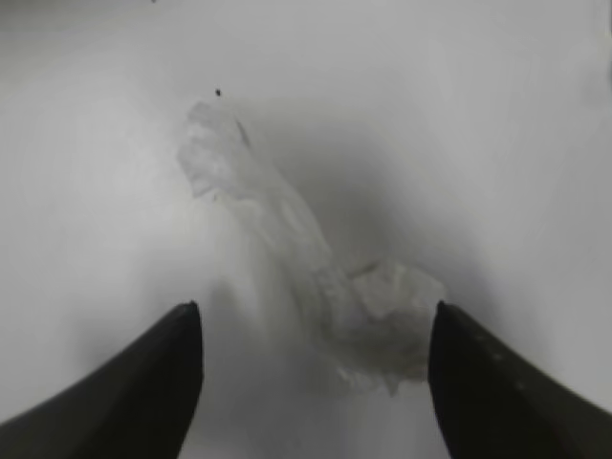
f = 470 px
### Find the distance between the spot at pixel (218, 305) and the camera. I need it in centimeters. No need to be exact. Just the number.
16

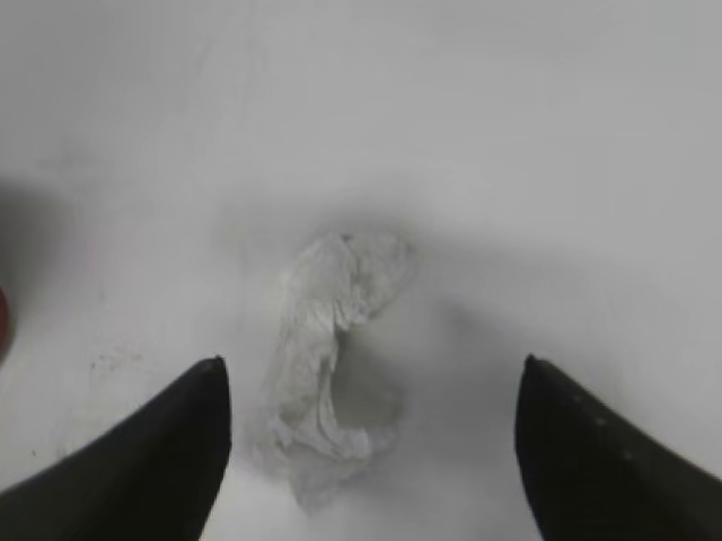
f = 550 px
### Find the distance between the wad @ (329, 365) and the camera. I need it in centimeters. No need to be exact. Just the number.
23

